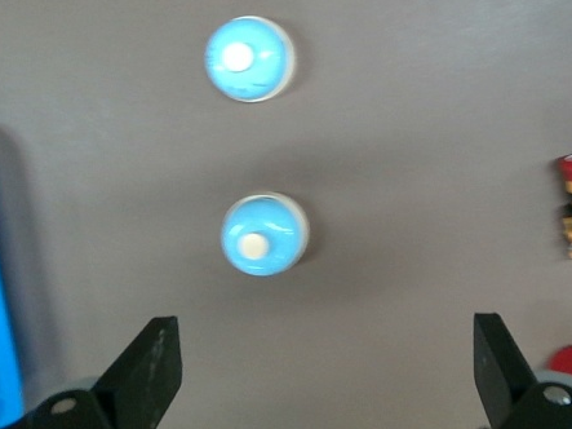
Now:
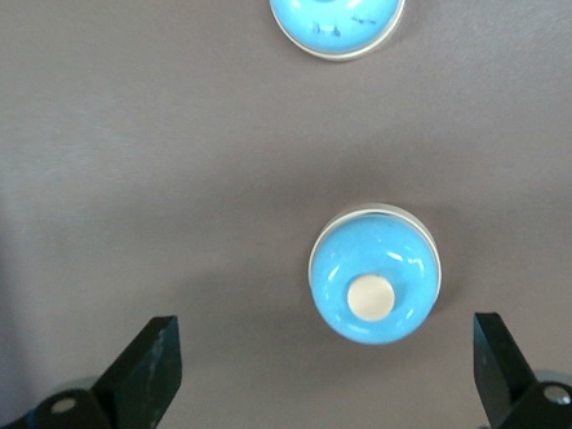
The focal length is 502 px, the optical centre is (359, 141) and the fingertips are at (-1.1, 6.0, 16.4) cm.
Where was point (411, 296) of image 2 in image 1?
[281, 247]
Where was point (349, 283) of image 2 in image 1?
[243, 238]
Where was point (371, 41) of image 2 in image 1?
[266, 94]
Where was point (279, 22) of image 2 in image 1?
[211, 80]
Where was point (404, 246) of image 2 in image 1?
[279, 218]
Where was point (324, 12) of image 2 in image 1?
[235, 78]
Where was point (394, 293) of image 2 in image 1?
[268, 245]
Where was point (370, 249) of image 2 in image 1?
[256, 220]
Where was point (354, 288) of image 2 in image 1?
[244, 242]
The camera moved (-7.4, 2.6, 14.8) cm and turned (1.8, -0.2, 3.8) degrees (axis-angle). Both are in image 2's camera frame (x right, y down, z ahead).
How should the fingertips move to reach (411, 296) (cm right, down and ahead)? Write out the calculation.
In image 1: (281, 247)
Lens distortion: small
With the camera's turn undone = (281, 247) rotated by (-1.8, 0.2, -3.8) degrees = (290, 268)
Parallax in x = 290 - 411 = -121 px
Pixels from centre = 290 - 359 = -69 px
Depth = (focal length × move right - pixels from centre × move ahead) / parallax = (502 × (-7.4) - (-69) × 14.8) / (-121) = (-3714.8 - (-1021.2)) / (-121) = -2693.6 / (-121) = 22.3 cm
Right of the camera = (x - centre x) × depth / focal length = (411 - 359) × 22.3 / 502 = 2.3 cm
Down from the camera = (y - centre y) × depth / focal length = (296 - 141) × 22.3 / 502 = 6.9 cm
Offset = (right, down, depth) - fingertips = (2.3, 6.9, 22.3) - (-1.1, 6.0, 16.4) = (3.4, 0.9, 5.9) cm
Would the fingertips close on that exact spot? no
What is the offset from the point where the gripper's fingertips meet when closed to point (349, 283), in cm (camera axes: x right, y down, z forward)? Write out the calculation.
In image 1: (243, 238)
Lens distortion: small
With the camera's turn undone = (243, 238) rotated by (-1.8, 0.2, -3.8) degrees = (251, 262)
Parallax in x = 251 - 349 = -98 px
Pixels from centre = 251 - 359 = -108 px
Depth = (focal length × move right - pixels from centre × move ahead) / parallax = (502 × (-7.4) - (-108) × 14.8) / (-98) = (-3714.8 - (-1598.4)) / (-98) = -2116.4 / (-98) = 21.6 cm
Right of the camera = (x - centre x) × depth / focal length = (349 - 359) × 21.6 / 502 = -0.4 cm
Down from the camera = (y - centre y) × depth / focal length = (283 - 141) × 21.6 / 502 = 6.1 cm
Offset = (right, down, depth) - fingertips = (-0.4, 6.1, 21.6) - (-1.1, 6.0, 16.4) = (0.7, 0.1, 5.2) cm
Would the fingertips close on that exact spot? no
